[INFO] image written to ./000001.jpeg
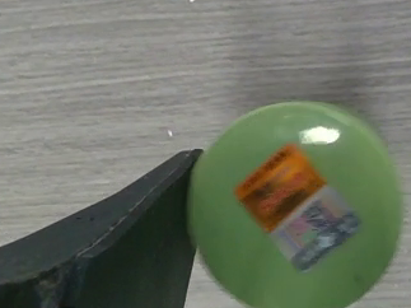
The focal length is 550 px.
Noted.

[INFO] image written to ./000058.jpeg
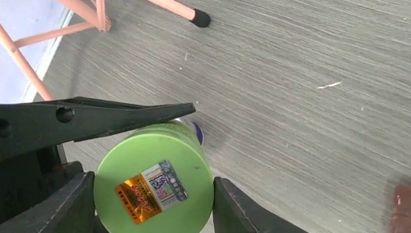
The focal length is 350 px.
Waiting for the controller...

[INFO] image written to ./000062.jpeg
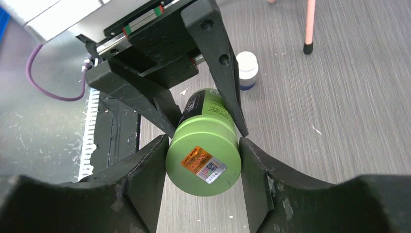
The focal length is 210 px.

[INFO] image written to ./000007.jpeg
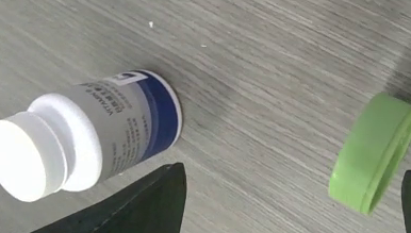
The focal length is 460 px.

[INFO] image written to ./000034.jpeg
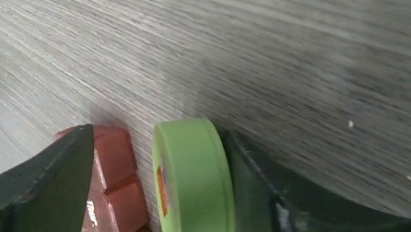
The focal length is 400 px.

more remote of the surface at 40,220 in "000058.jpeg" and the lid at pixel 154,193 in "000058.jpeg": The lid at pixel 154,193 in "000058.jpeg"
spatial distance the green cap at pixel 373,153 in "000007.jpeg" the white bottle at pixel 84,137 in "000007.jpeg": 133mm
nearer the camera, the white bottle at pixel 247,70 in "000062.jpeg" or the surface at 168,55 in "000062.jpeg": The surface at 168,55 in "000062.jpeg"
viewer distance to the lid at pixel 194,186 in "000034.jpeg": 126mm
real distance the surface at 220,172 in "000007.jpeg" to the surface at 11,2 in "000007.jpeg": 185mm
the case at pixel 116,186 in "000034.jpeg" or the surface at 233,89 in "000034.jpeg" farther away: The case at pixel 116,186 in "000034.jpeg"
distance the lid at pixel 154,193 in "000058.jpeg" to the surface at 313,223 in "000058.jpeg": 304mm
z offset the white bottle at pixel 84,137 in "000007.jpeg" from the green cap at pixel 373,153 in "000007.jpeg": 66mm
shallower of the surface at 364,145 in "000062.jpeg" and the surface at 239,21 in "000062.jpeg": The surface at 364,145 in "000062.jpeg"
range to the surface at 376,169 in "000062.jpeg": 386mm
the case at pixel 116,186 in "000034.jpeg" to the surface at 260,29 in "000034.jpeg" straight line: 110mm
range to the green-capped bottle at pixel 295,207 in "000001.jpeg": 127mm
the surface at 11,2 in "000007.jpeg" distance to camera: 338mm
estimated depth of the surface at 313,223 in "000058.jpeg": 394mm
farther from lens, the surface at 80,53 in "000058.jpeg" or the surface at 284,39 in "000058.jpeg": The surface at 80,53 in "000058.jpeg"
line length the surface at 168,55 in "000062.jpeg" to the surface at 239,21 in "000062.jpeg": 413mm
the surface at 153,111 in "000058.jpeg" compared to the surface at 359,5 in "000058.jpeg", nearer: The surface at 153,111 in "000058.jpeg"
